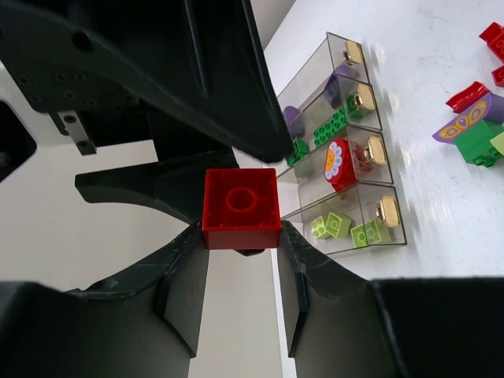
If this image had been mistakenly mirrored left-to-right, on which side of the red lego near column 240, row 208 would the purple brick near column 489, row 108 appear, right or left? left
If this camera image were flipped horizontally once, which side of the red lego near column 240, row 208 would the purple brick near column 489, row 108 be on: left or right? left
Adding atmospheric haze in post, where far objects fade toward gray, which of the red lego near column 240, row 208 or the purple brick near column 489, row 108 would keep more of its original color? the red lego
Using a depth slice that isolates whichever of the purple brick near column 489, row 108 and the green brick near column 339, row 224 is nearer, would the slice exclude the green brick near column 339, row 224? yes
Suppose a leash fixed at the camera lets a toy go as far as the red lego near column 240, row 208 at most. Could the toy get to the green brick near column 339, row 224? no
